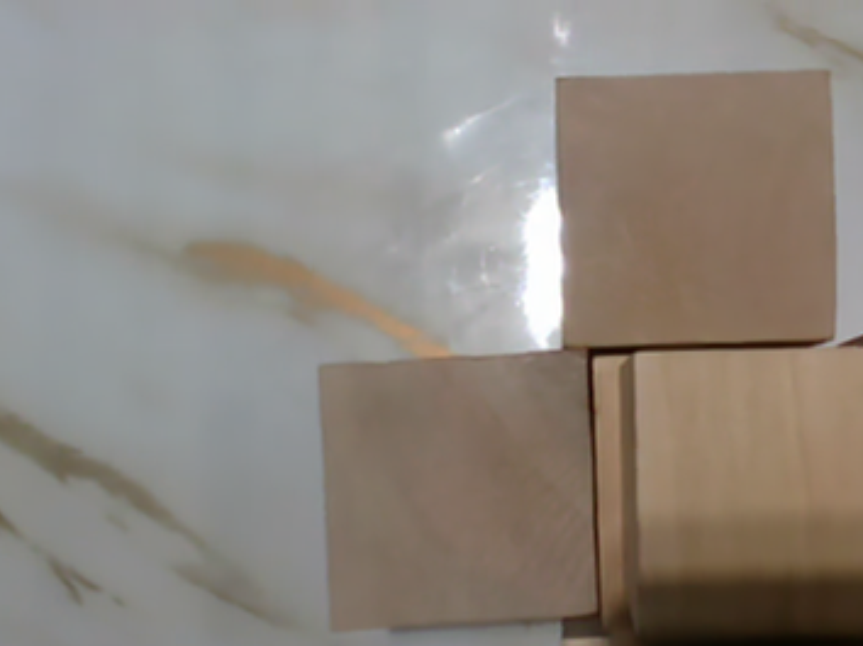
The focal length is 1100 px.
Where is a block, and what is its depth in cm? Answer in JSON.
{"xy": [696, 154], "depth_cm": 23.4}
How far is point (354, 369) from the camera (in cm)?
23.6
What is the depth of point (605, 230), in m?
0.234
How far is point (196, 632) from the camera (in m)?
0.297
